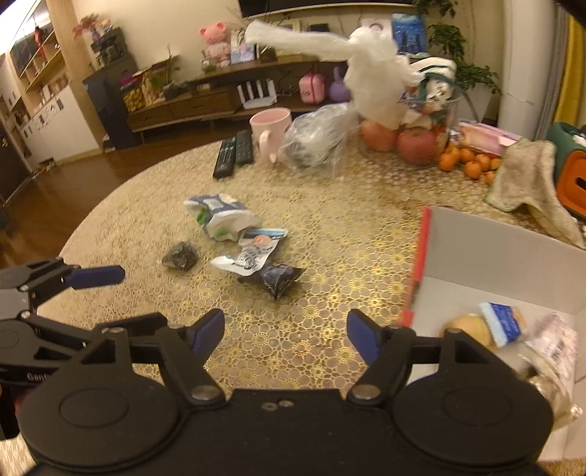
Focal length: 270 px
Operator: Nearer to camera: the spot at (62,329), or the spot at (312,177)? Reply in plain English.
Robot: Looks like the spot at (62,329).
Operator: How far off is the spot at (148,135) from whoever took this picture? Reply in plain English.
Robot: Looks like 2175 mm.
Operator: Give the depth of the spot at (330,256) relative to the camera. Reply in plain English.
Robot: 367 mm from the camera.
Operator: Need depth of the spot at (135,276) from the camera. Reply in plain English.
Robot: Approximately 410 mm.
